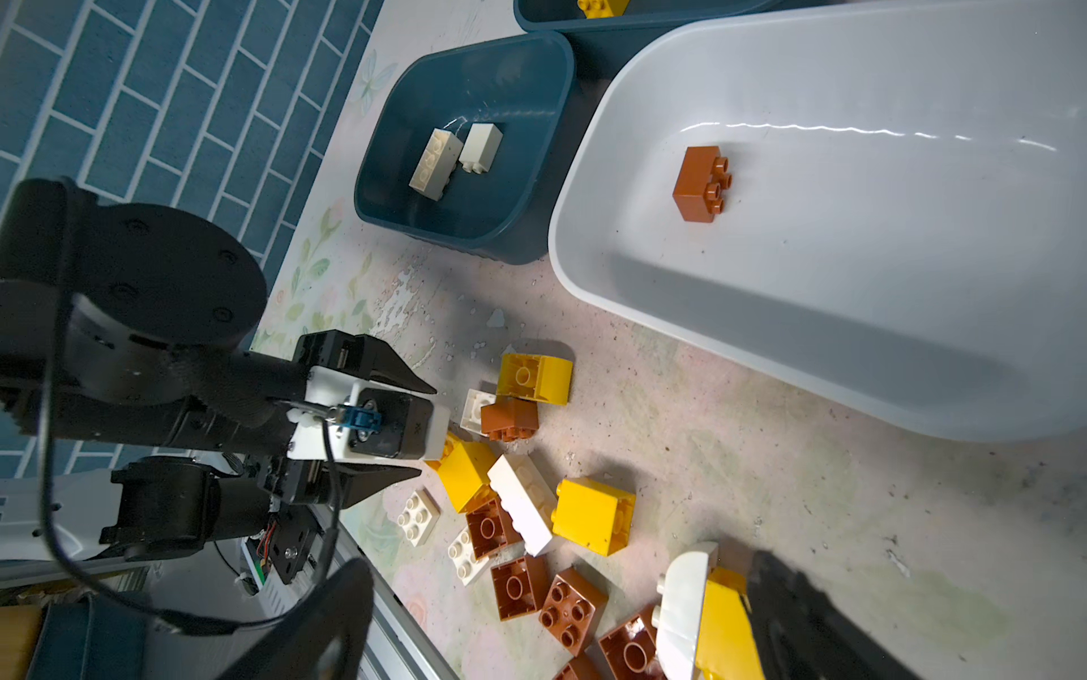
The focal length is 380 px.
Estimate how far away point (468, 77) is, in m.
0.372
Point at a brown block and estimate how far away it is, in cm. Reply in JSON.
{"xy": [575, 603], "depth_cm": 23.3}
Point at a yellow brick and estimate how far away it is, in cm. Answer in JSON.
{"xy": [594, 513], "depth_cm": 22.7}
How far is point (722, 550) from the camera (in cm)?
21.7
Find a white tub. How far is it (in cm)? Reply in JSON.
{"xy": [885, 275], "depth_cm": 20.2}
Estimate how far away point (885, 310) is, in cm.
19.9
